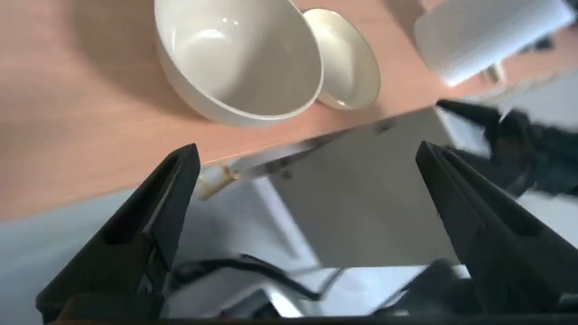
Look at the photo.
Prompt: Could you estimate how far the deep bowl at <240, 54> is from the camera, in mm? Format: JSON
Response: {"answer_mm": 273}

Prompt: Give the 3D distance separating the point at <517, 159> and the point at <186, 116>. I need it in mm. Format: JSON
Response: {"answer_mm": 347}

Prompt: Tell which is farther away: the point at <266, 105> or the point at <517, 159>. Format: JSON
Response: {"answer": "point at <517, 159>"}

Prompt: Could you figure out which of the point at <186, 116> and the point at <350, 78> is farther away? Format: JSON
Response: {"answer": "point at <350, 78>"}

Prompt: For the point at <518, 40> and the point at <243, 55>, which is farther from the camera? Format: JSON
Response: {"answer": "point at <518, 40>"}

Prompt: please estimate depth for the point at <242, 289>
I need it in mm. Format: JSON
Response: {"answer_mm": 748}

